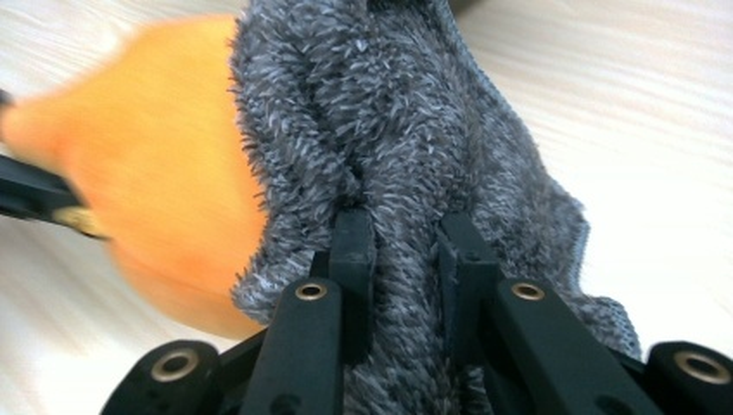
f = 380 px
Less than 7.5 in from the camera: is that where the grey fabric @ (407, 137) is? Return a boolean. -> true
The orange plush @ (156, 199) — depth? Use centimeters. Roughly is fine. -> Approximately 11 cm.
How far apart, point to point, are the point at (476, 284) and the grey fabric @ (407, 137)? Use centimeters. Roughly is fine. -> ~4 cm
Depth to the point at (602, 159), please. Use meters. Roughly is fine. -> Roughly 0.20 m from the viewpoint.
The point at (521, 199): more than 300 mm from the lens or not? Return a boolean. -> false
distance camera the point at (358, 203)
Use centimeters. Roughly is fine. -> 10 cm.
